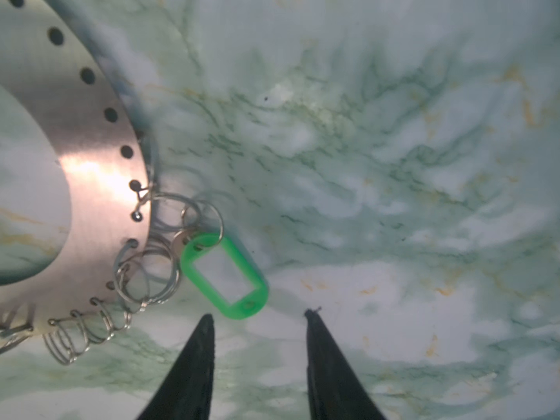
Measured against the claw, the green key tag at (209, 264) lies left.
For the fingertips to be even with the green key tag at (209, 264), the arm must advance 2.5 cm.
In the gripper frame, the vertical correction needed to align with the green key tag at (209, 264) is 0.6 cm up.
